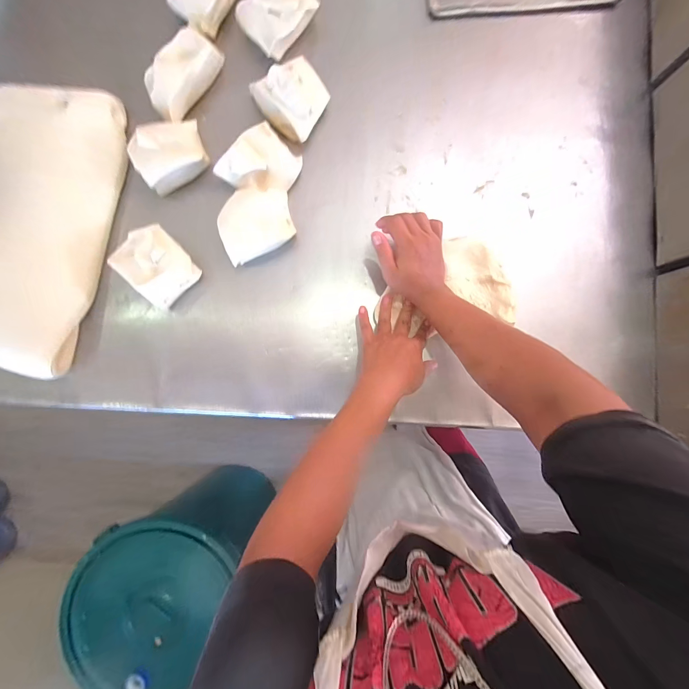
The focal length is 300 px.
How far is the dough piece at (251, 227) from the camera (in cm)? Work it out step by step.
Opposite edges: (219, 234), (288, 204)
True span: about 11.4 cm
Apparent span = sqrt((288 - 219)^2 + (234 - 204)^2) = 75 px
Depth = focal length * true span / apparent span = 300 * 11.4 / 75 = 45.6 cm
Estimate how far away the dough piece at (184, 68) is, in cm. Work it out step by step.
Opposite edges: (209, 40), (153, 107)
True span: about 13.7 cm
Apparent span = sqrt((209 - 153)^2 + (107 - 40)^2) = 87 px
Depth = focal length * true span / apparent span = 300 * 13.7 / 87 = 47.2 cm
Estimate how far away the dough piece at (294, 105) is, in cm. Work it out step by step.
Opposite edges: (253, 82), (304, 142)
True span: about 12.2 cm
Apparent span = sqrt((304 - 253)^2 + (142 - 82)^2) = 79 px
Depth = focal length * true span / apparent span = 300 * 12.2 / 79 = 46.3 cm
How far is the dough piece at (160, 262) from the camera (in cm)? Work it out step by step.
Opposite edges: (128, 232), (187, 290)
True span: about 12.1 cm
Apparent span = sqrt((187 - 128)^2 + (290 - 232)^2) = 83 px
Depth = focal length * true span / apparent span = 300 * 12.1 / 83 = 43.7 cm
